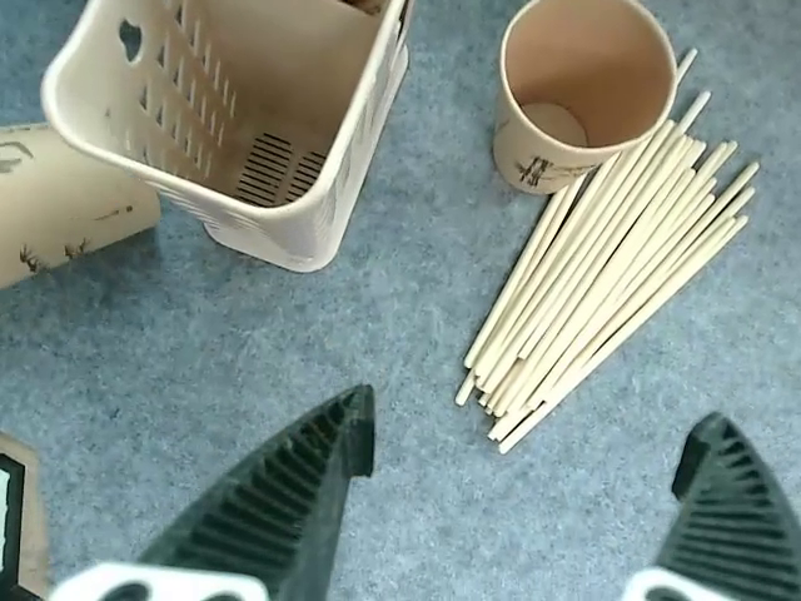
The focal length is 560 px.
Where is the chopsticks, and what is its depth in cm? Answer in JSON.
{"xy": [601, 263], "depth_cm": 30.8}
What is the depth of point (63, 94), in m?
0.147
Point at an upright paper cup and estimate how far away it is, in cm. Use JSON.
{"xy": [588, 64], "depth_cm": 27.7}
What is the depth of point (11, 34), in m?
0.289
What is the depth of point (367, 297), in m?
0.304
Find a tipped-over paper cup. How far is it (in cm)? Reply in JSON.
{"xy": [63, 213], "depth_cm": 23.6}
